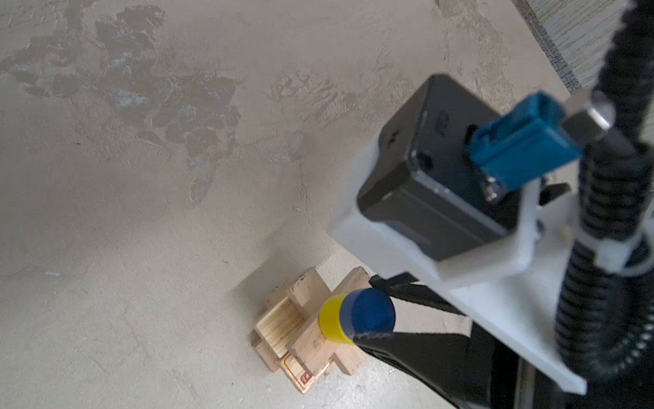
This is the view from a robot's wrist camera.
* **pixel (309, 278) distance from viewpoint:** 0.256 m
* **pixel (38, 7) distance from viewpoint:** 0.291 m
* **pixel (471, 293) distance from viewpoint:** 0.100 m
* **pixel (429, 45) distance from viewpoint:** 0.454 m
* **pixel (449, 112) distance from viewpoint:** 0.087 m
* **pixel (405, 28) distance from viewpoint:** 0.444 m
